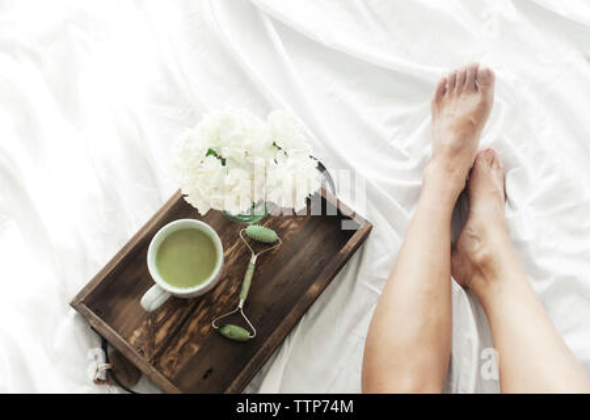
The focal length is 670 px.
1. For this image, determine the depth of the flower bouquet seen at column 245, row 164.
The flower bouquet seen at column 245, row 164 sits about 69.1 centimetres away.
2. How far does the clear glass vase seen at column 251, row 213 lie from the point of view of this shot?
Roughly 76.0 centimetres from the viewpoint.
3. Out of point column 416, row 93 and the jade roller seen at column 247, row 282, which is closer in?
Going with the jade roller seen at column 247, row 282.
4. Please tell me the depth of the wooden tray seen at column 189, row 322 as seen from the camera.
Depth: 84.0 centimetres.
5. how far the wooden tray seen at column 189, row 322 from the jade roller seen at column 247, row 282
Around 8.8 centimetres, point to point.
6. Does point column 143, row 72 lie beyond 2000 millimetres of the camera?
nope
